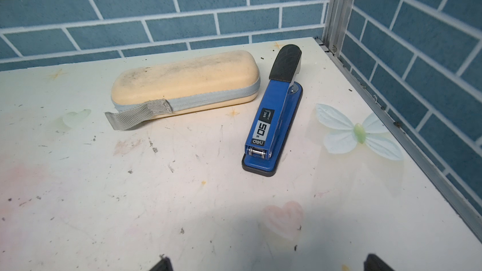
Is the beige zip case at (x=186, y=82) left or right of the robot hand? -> left
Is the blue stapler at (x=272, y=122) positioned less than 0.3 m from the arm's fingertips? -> yes
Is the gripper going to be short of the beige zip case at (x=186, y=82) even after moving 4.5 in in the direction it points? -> yes
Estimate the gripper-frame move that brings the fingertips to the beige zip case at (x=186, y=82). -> 0.093 m left, 0.056 m up and 0.175 m forward
